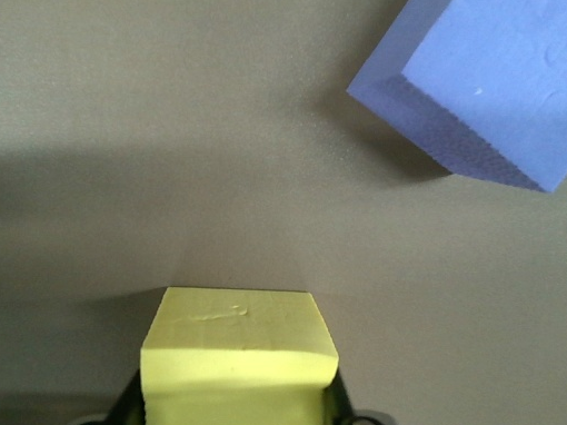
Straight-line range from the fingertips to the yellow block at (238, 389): 3.1 cm.
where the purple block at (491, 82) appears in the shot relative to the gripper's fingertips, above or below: Above.
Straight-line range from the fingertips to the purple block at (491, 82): 13.2 cm.
